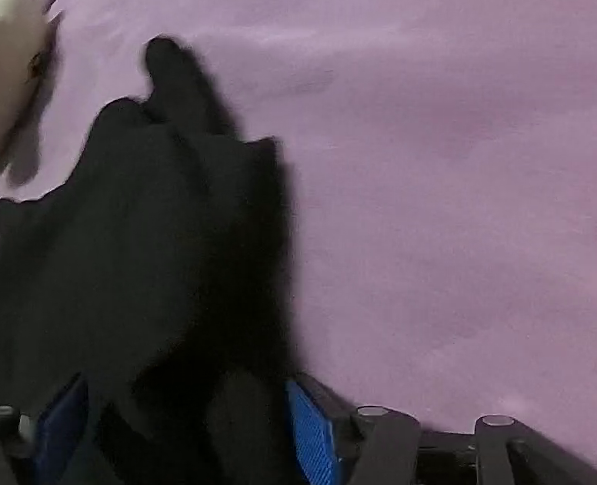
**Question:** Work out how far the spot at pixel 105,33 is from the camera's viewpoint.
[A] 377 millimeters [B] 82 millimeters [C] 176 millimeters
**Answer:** A

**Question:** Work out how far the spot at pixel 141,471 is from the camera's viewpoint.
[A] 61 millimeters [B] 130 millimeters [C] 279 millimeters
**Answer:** B

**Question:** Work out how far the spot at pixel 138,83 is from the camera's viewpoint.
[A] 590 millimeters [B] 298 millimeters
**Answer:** B

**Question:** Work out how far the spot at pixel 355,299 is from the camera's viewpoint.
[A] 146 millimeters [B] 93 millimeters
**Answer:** A

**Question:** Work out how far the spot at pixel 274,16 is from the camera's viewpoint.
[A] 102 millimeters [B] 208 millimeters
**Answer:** B

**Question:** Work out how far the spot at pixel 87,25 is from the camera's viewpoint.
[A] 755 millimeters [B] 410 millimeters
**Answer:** B

